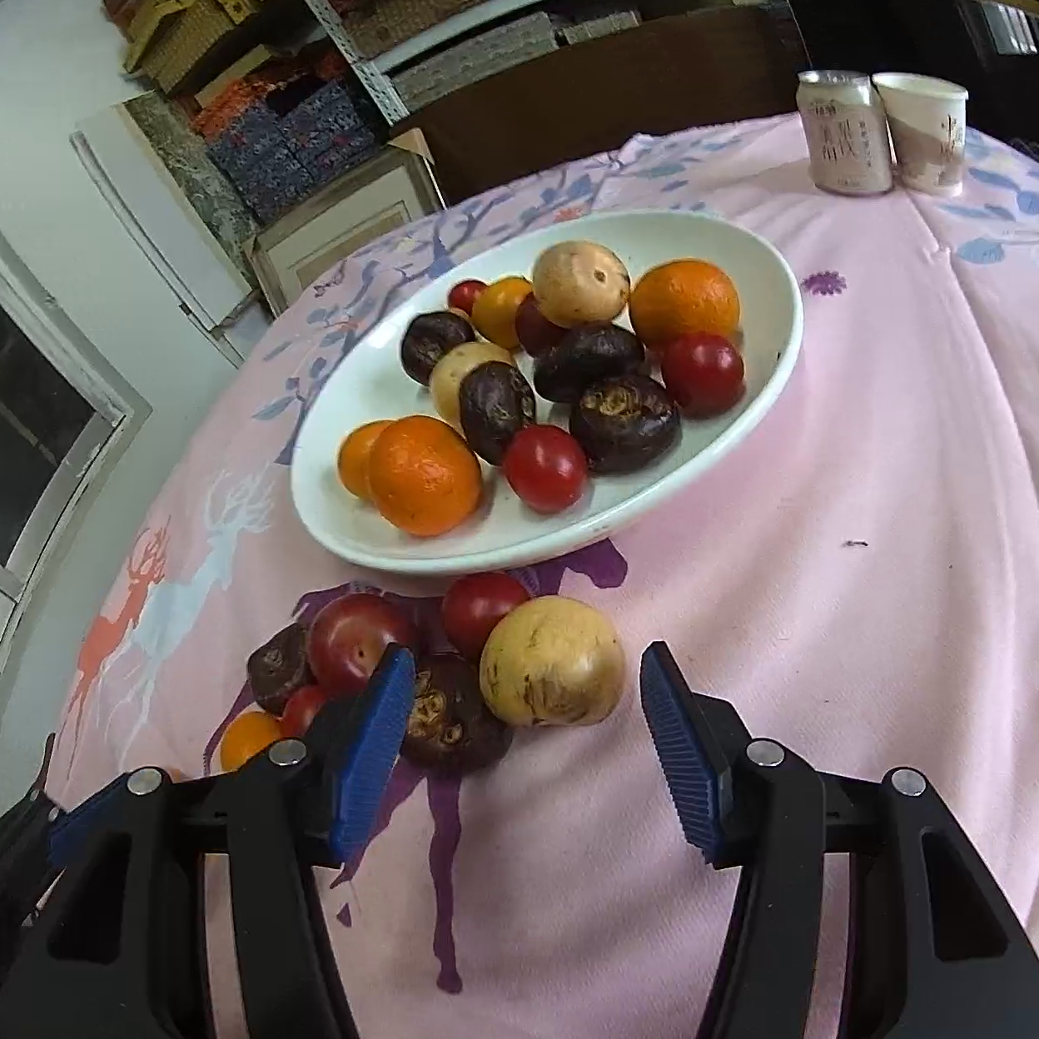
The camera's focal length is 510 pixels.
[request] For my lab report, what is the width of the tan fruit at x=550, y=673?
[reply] Just about 4.0 cm.
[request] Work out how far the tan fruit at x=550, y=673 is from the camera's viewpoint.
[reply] Close to 12.5 cm.
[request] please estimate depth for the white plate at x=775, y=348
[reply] 16.0 cm.
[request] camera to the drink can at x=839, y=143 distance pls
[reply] 22.4 cm.
